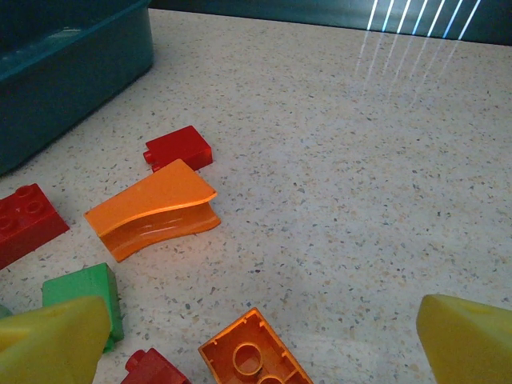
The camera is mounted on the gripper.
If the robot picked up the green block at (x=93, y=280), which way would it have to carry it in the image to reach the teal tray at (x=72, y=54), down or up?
up

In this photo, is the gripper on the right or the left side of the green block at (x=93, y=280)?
right

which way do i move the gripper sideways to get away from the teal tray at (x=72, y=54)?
right

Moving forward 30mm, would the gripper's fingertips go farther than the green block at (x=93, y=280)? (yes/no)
no

